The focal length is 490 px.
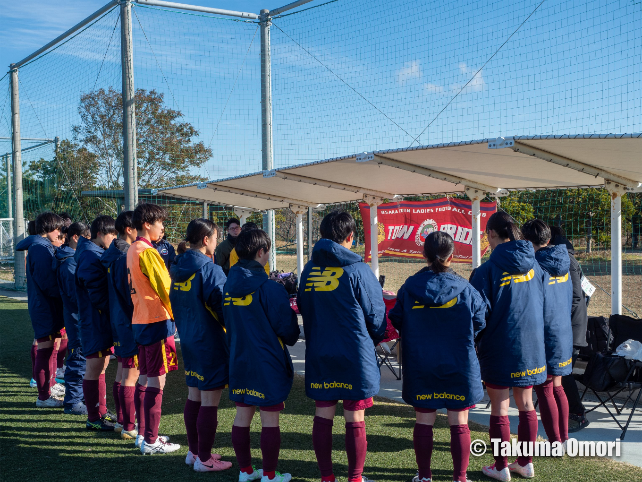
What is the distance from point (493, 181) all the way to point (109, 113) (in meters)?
11.8

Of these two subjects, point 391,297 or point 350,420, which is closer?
point 350,420

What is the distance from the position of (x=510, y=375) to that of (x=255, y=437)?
2.02m

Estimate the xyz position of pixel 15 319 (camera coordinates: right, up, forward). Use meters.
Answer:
(-5.96, -1.52, 9.55)

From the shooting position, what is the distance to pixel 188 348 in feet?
10.3

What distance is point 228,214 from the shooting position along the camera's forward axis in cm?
1370

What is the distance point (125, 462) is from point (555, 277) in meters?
3.17

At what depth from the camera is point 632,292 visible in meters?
16.4

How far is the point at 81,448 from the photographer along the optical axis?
3668mm

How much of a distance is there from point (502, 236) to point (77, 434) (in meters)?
3.61

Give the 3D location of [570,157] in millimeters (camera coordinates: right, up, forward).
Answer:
(2152, 720, 4230)

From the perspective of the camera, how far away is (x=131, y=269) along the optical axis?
3.47 meters

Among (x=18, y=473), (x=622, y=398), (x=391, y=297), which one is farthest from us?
(x=391, y=297)

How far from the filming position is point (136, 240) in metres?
3.54

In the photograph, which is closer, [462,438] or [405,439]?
[462,438]

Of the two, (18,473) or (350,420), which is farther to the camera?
(18,473)

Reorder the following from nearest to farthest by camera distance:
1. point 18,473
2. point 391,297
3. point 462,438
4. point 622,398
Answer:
point 462,438 → point 18,473 → point 622,398 → point 391,297

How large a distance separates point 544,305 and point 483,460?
1145 millimetres

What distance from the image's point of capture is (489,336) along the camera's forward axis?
9.86 feet

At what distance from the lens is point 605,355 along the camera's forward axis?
403cm

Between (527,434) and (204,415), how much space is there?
2020mm

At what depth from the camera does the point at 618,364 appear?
3.82 m

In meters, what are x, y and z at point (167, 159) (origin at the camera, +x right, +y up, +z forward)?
(-3.60, 1.93, 11.51)
